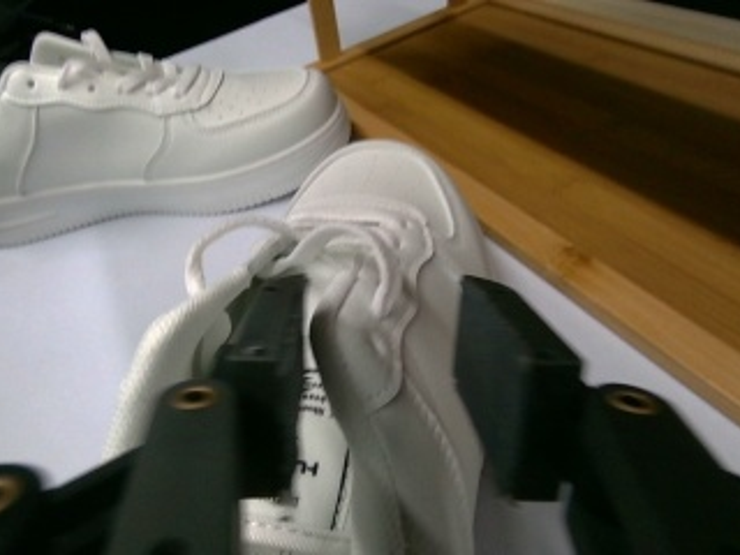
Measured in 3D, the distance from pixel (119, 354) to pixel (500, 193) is 22 centimetres.
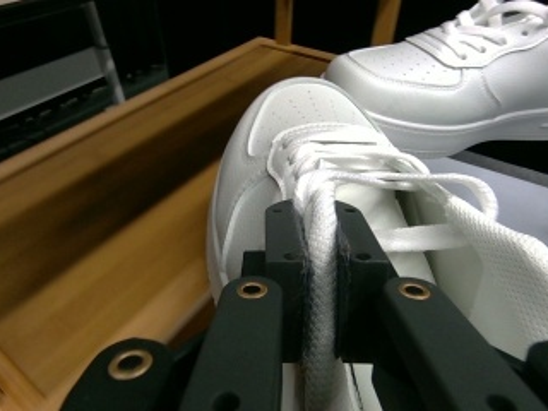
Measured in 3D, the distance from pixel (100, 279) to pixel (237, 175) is 12 centimetres.
